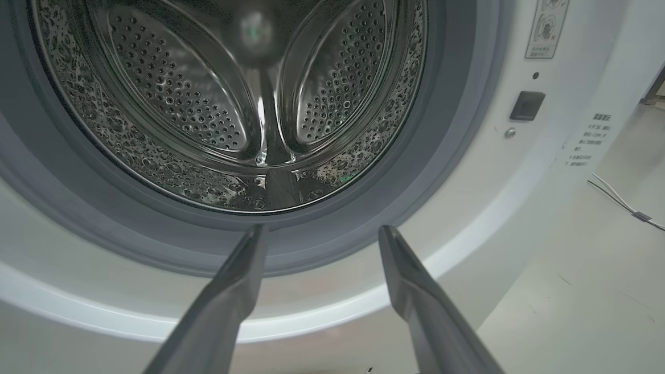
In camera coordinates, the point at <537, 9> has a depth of 17 cm.
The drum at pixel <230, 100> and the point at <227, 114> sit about 3 cm from each other.
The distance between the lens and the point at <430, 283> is 7 cm.
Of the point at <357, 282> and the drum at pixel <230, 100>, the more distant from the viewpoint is the drum at pixel <230, 100>.
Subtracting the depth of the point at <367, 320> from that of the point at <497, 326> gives 27 cm.
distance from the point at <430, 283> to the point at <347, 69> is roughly 48 cm
